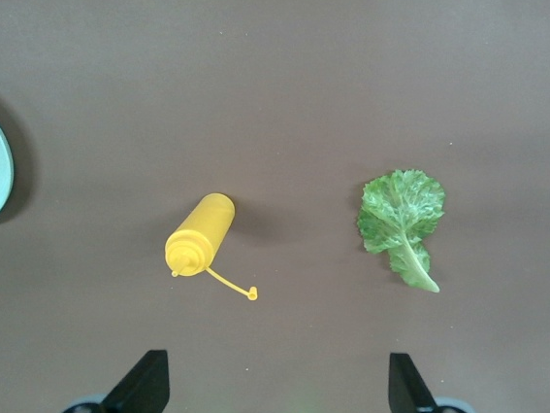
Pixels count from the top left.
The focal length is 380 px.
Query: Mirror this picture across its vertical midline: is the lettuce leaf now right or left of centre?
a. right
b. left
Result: b
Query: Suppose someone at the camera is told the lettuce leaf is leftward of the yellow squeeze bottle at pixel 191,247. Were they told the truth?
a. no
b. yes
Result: a
